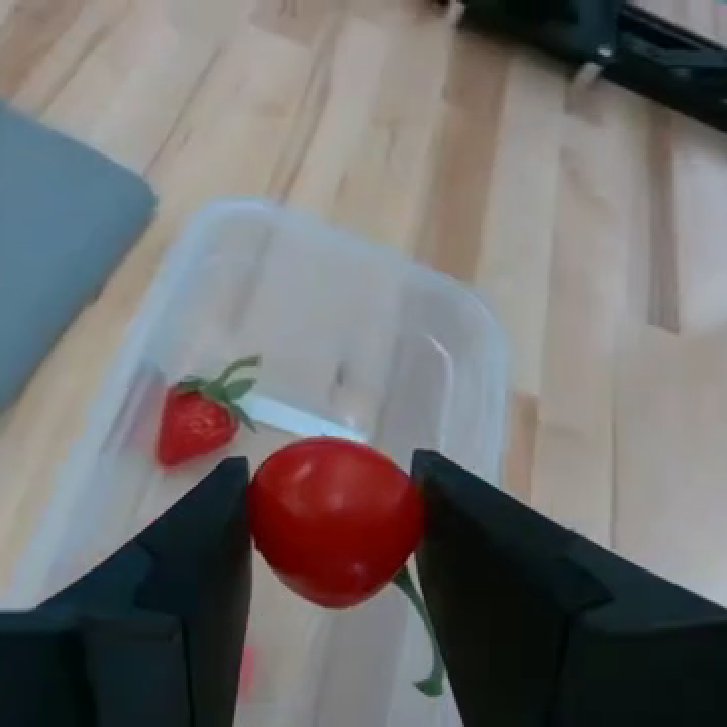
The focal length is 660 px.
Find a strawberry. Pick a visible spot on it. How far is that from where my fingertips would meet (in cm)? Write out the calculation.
Where the fingertips would meet: pixel (330, 485), depth ≈ 11.0 cm
Strawberry: pixel (202, 417), depth ≈ 24.8 cm
Ahead = object depth - fingertip depth = 24.8 - 11.0 = 13.8 cm
Right of the fingertips ≈ -3.5 cm
Down from the fingertips ≈ -0.2 cm
Total distance = √(ahead² + right² + down²) = √(13.8² + (-3.5)² + (-0.2)²) = 14.2 cm
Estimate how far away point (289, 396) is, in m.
0.297
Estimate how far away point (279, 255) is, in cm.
24.1
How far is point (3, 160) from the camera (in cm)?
29.5
